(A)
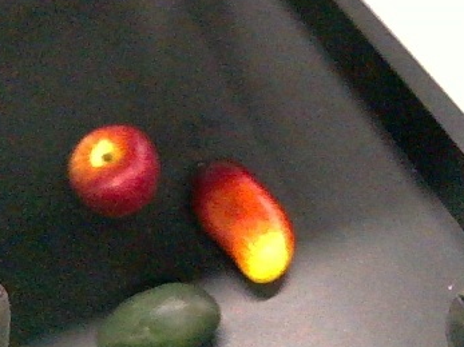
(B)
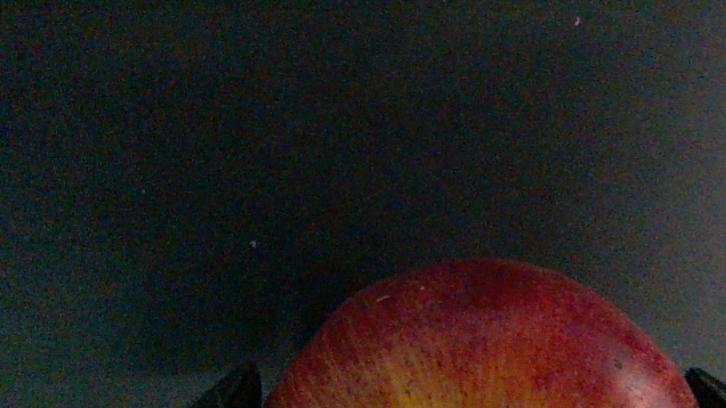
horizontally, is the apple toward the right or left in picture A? Left
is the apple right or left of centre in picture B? Right
